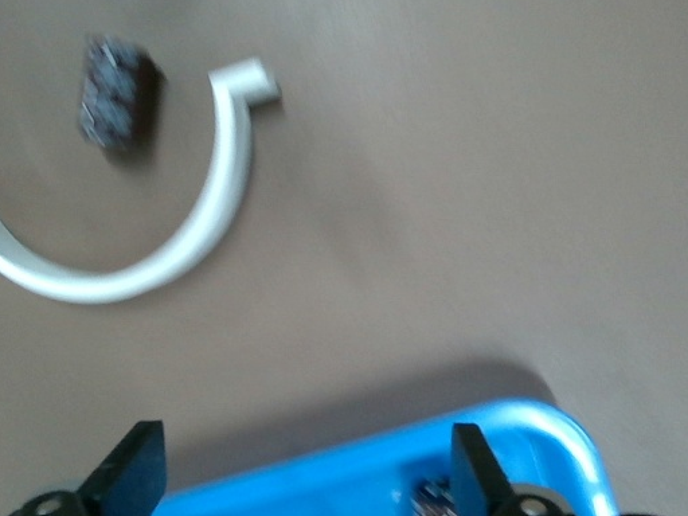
How big a vertical shift, in the gripper's frame, aims the gripper at the blue plastic tray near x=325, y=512? Answer: Down 8.5 centimetres
how far do the fingers have to go forward to get to the blue plastic tray Answer: 10.8 centimetres
